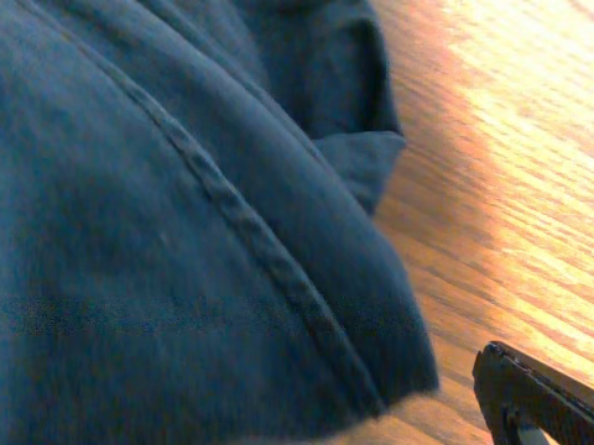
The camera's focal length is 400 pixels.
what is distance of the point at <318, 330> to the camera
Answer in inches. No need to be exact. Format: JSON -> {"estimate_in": 5}
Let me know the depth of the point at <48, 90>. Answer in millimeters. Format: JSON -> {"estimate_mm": 128}
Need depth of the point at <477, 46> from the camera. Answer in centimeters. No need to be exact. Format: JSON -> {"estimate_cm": 16}
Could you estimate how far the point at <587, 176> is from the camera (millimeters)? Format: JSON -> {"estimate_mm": 170}
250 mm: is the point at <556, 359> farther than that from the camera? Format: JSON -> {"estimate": false}
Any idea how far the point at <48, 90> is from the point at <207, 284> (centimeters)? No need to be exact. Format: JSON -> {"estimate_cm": 8}
